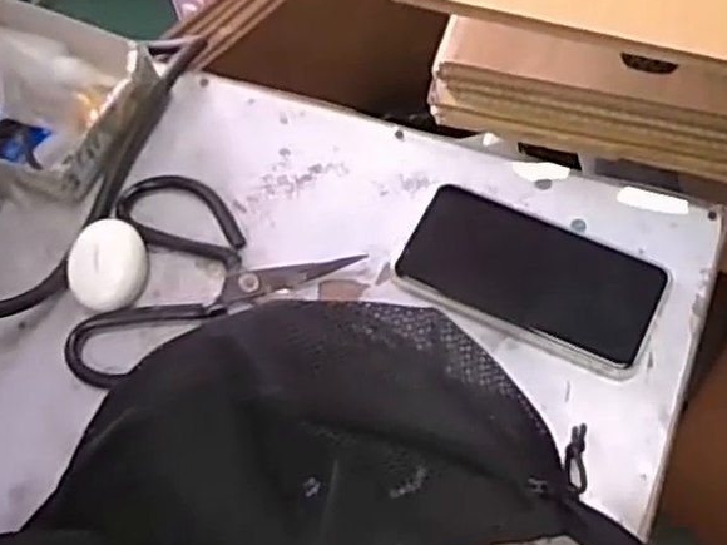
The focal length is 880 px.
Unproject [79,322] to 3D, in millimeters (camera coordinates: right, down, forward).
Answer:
(-174, 30, 592)

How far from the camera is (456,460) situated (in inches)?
17.29

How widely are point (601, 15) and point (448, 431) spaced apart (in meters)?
0.237

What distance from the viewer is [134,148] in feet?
2.119

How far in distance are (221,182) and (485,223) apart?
186mm

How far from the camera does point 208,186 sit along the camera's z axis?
62.2 cm

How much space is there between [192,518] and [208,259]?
0.173 meters

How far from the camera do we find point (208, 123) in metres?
0.650

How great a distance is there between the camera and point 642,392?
501mm

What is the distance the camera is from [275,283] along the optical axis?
1.885 ft

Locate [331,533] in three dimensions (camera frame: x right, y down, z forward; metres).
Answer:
(-0.013, 0.134, 0.474)

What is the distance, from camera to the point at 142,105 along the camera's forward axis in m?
0.645

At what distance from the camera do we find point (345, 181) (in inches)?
23.84

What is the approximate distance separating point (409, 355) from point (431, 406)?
0.114 feet

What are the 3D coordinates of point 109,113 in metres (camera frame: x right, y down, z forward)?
(-0.168, -0.110, 0.628)

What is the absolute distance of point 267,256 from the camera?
58.9cm

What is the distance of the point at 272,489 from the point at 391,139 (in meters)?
0.262
